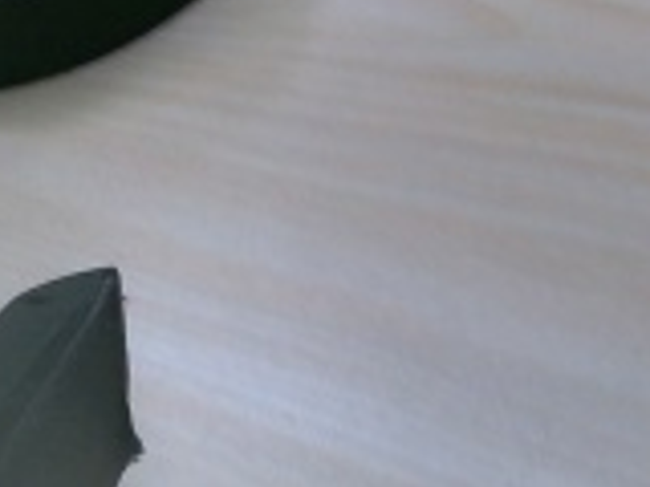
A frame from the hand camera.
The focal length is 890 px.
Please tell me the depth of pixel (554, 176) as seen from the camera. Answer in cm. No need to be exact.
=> Roughly 18 centimetres
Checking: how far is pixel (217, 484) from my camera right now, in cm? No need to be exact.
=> Roughly 16 centimetres
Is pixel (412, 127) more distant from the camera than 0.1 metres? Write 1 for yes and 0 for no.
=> 1
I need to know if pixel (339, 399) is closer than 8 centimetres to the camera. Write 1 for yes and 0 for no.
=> 0
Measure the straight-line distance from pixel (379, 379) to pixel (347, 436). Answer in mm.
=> Roughly 12 millimetres
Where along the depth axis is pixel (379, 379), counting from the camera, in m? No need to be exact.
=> Roughly 0.16 metres
